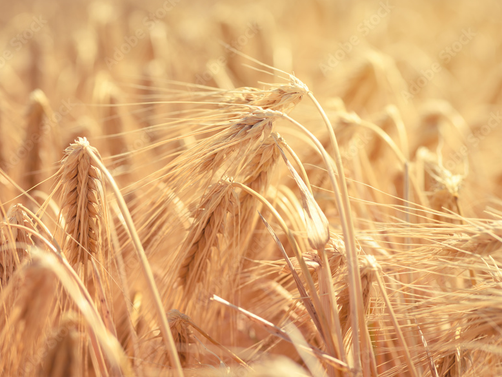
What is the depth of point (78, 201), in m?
1.084
